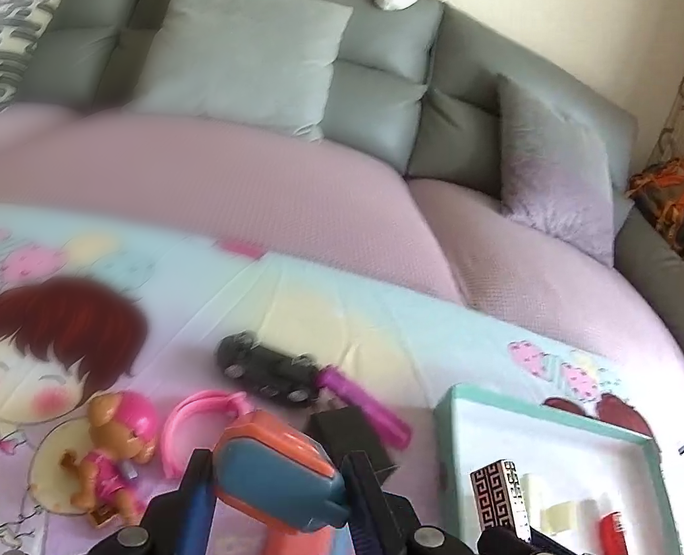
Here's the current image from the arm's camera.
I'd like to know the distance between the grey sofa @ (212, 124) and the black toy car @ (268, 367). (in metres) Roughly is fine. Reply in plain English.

Close to 0.60 m.

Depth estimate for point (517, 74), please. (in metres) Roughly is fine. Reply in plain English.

0.94 m, roughly.

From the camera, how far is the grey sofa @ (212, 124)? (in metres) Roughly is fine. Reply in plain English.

I'd say 0.70 m.

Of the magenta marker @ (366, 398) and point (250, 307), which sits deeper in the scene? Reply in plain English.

Point (250, 307) sits farther back.

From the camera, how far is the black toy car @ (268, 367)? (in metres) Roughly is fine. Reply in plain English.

Somewhere near 0.26 m.

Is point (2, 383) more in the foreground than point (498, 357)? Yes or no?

yes

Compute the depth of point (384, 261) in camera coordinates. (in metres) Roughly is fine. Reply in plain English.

That's 0.50 m.

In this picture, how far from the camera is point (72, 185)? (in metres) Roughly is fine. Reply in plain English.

Approximately 0.43 m.

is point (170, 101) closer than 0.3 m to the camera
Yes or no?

no

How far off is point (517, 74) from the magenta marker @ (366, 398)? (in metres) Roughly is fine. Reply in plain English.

I'd say 1.05 m.

